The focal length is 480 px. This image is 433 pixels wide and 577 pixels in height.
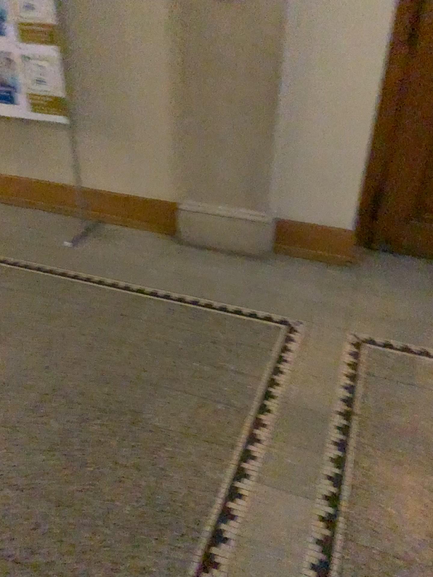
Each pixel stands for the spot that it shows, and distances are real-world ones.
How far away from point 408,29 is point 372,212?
1.05 m

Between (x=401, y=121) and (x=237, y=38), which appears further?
(x=401, y=121)

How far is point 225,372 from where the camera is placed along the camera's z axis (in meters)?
2.10

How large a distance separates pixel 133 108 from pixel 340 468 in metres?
2.42

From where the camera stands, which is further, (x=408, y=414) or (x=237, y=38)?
(x=237, y=38)

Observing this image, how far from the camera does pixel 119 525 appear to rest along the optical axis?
1470 mm

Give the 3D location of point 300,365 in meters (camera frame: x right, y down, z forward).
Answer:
(0.38, 0.37, 2.15)

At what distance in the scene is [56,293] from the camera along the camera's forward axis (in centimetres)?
263

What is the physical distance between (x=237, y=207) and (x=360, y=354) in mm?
1220

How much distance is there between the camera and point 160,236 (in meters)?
3.30

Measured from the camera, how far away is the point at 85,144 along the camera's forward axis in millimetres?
3270

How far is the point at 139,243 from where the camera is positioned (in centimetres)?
320

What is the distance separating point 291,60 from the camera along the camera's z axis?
100.0 inches

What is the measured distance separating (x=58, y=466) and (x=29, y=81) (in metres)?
2.30

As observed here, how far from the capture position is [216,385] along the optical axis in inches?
79.7

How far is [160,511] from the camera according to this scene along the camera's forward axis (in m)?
1.51

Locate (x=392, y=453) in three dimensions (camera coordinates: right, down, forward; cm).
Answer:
(65, 63, 176)

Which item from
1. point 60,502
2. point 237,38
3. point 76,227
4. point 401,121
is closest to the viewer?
point 60,502

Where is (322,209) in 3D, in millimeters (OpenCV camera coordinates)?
(651, -443, 2908)

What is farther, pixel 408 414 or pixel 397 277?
pixel 397 277

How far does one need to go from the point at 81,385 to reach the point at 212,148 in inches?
62.5

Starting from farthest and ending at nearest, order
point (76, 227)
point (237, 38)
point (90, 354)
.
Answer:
1. point (76, 227)
2. point (237, 38)
3. point (90, 354)

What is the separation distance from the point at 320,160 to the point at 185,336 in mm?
1315
